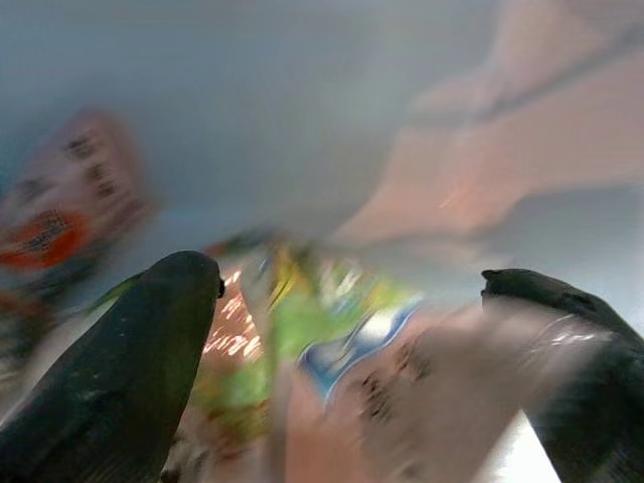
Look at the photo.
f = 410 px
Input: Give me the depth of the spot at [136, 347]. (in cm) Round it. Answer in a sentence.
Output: The spot at [136, 347] lies at roughly 6 cm from the camera.
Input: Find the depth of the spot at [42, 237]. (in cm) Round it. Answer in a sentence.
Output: The spot at [42, 237] lies at roughly 16 cm from the camera.
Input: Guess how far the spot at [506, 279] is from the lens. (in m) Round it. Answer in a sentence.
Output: The spot at [506, 279] has a depth from the camera of 0.09 m.
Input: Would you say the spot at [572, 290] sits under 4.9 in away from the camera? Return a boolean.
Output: True
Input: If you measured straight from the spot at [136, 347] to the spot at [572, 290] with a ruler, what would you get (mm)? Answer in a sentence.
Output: The real-world distance between the spot at [136, 347] and the spot at [572, 290] is approximately 78 mm.
